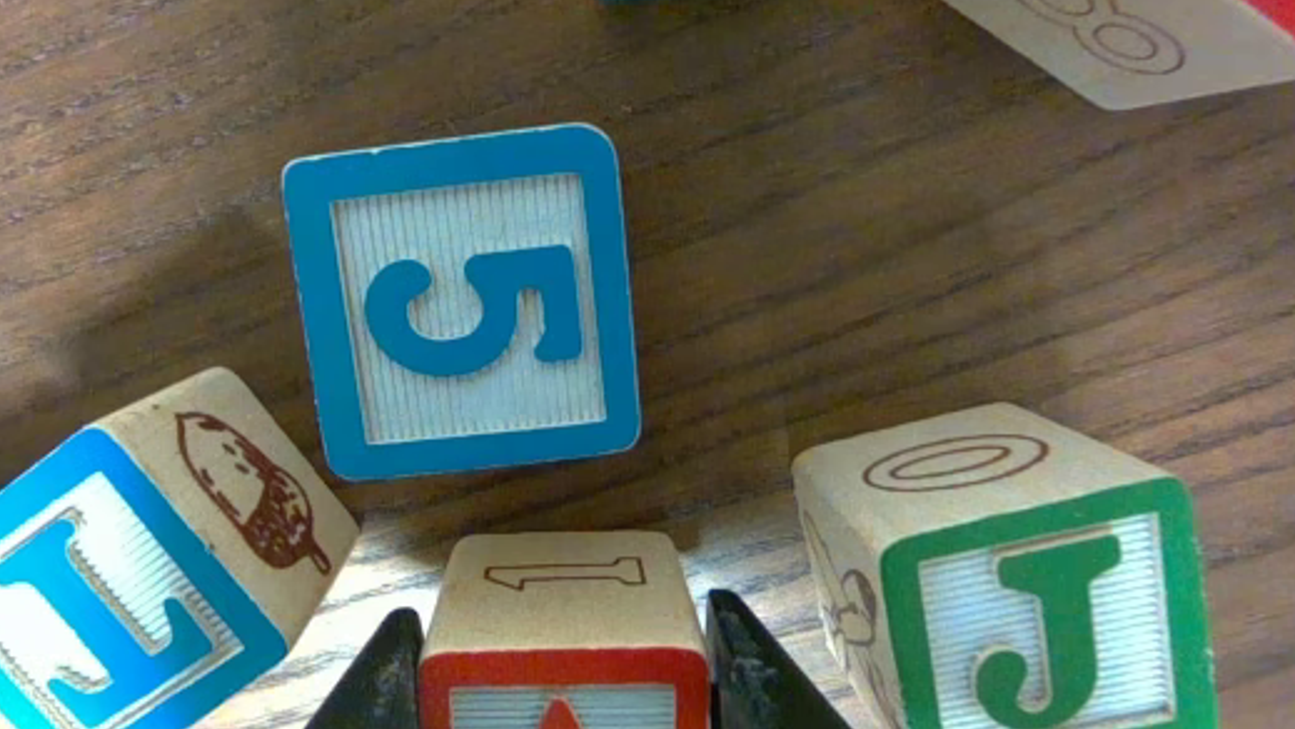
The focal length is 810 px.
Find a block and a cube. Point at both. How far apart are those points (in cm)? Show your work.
Block: at (457, 235), depth ≈ 7.2 cm
Cube: at (562, 655), depth ≈ 7.9 cm
Offset in the image plane ≈ 4.1 cm
Depth offset = 7.9 - 7.2 = 0.7 cm
Straight-line distance = √(offset in the image plane² + depth offset²) = √(4.1² + 0.7²) = 4.2 cm
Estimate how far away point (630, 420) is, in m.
0.075
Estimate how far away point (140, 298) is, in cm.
10.5
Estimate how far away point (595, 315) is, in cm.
7.3
